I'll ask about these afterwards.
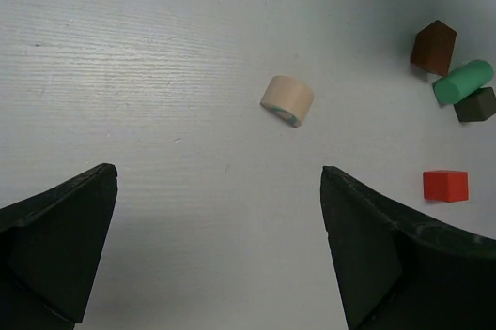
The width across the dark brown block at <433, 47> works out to 4 centimetres.
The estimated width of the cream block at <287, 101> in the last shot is 4 centimetres.
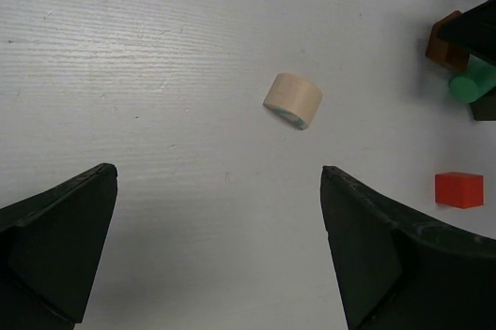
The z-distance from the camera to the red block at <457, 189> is 35 centimetres.
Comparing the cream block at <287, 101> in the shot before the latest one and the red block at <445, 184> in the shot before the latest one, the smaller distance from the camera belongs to the cream block.
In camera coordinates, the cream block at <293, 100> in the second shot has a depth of 28 centimetres.
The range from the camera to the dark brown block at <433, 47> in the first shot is 37 centimetres.
